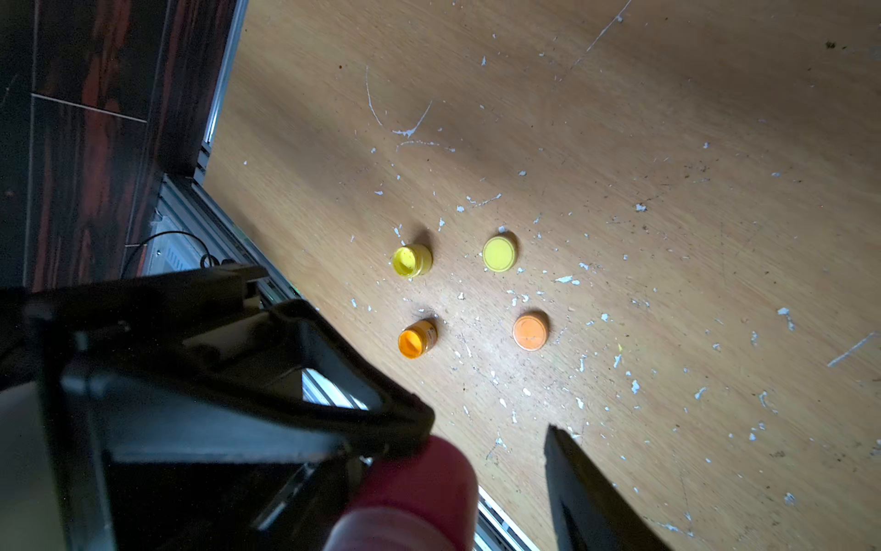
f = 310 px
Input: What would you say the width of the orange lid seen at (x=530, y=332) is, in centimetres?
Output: Somewhere near 3.4 centimetres.
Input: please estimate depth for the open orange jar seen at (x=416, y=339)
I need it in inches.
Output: The depth is 12.7 inches.
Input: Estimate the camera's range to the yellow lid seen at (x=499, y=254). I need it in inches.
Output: 11.7 inches, roughly.
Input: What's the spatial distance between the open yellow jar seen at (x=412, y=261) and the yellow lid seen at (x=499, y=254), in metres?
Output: I'd say 0.092 metres.
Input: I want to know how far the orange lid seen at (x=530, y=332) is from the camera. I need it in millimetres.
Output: Close to 292 millimetres.
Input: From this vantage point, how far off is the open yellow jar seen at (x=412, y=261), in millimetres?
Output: I'd say 325 millimetres.
